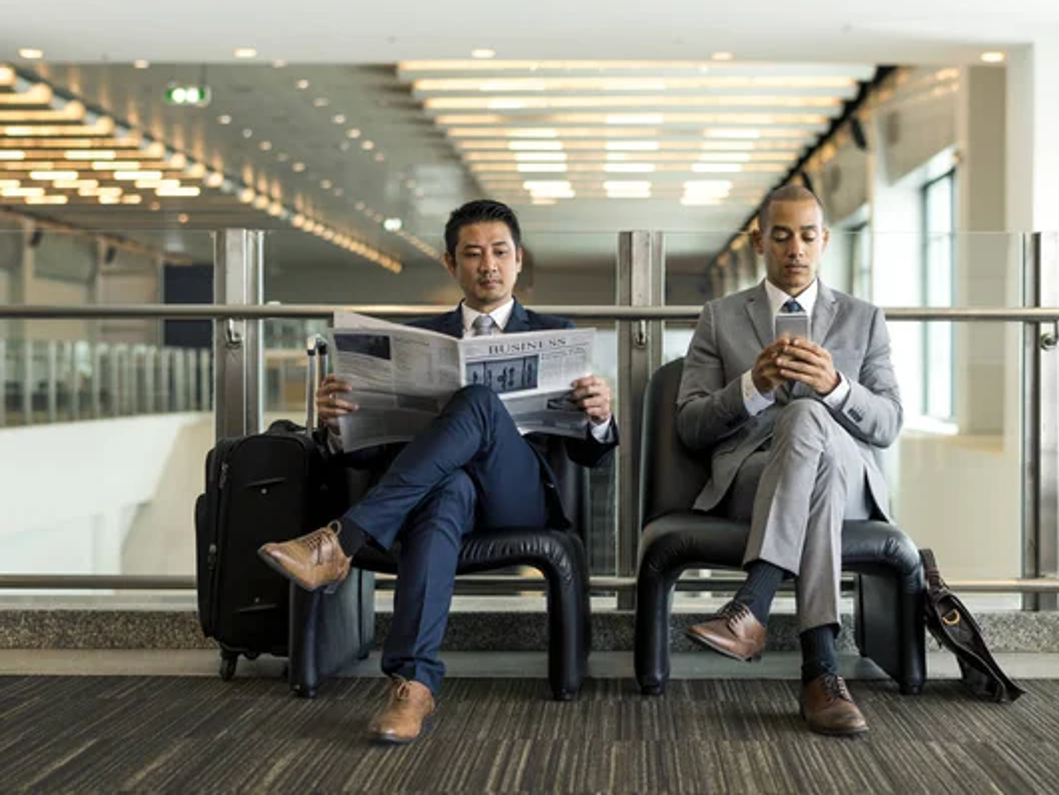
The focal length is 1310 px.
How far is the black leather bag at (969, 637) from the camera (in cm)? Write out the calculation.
Edges: (919, 552), (1016, 699)
Real size ≈ 41.3 cm
Size in the image = √((1016 − 919)² + (699 − 552)²) = 176 px
Depth = focal length × real size ÷ size in the image = 1310 × 41.3 ÷ 176 = 307.4 cm
